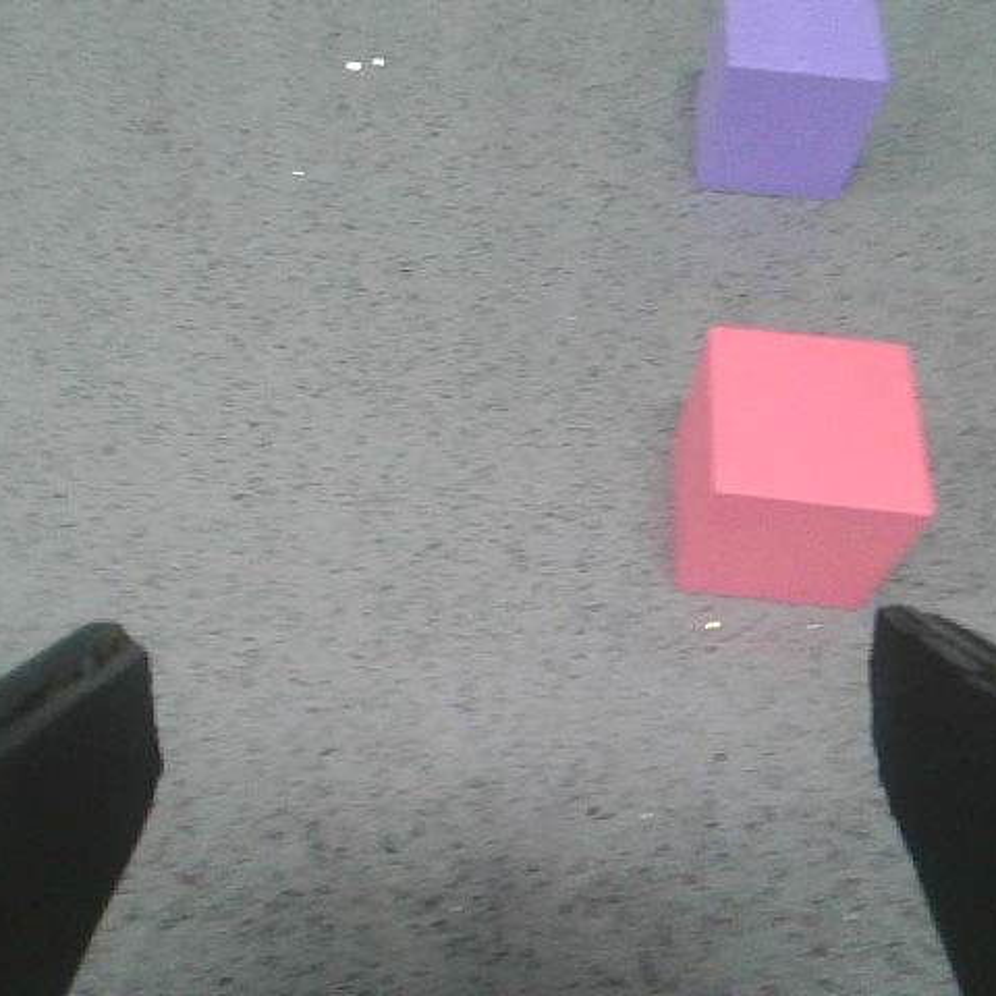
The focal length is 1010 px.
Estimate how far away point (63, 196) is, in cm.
41.1
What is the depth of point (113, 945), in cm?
25.9
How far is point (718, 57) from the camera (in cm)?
40.8
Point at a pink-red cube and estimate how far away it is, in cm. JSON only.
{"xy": [806, 499], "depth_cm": 27.7}
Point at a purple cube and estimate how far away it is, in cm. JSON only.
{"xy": [795, 77], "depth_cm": 38.9}
